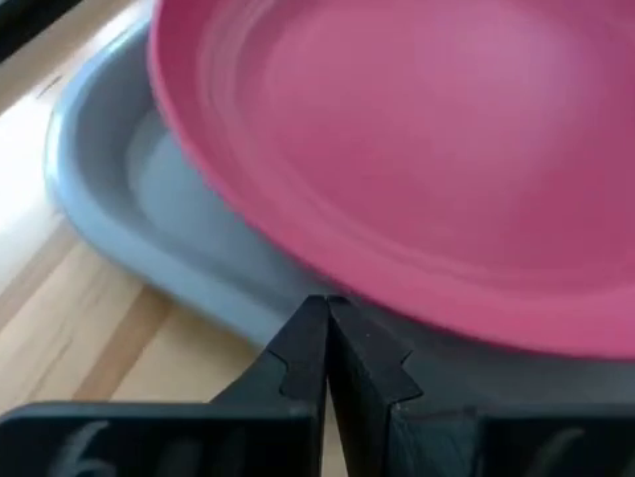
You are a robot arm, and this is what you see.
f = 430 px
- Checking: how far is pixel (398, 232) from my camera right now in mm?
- around 141 millimeters
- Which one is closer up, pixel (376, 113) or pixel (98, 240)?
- pixel (98, 240)
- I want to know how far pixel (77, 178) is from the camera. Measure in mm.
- around 125 millimeters
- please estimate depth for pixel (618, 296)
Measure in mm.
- around 132 millimeters
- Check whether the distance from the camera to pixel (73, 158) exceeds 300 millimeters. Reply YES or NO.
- NO
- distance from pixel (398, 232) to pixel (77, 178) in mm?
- around 102 millimeters
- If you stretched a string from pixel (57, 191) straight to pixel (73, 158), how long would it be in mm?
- around 14 millimeters
